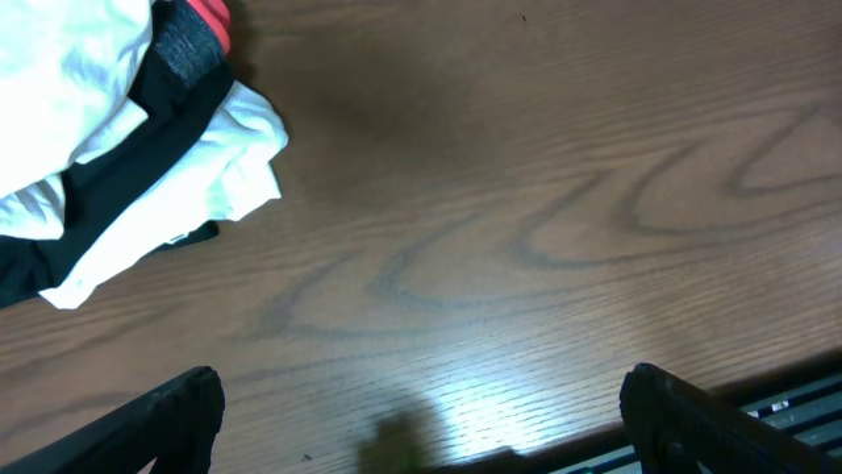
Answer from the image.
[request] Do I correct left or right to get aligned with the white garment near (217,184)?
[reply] left
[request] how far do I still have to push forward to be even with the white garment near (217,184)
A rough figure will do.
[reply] 9 inches
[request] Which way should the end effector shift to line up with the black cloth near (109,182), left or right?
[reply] left
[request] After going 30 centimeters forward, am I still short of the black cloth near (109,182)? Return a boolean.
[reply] false
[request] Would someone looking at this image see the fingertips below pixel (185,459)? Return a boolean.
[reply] false
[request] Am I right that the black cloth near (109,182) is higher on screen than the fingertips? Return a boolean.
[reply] true
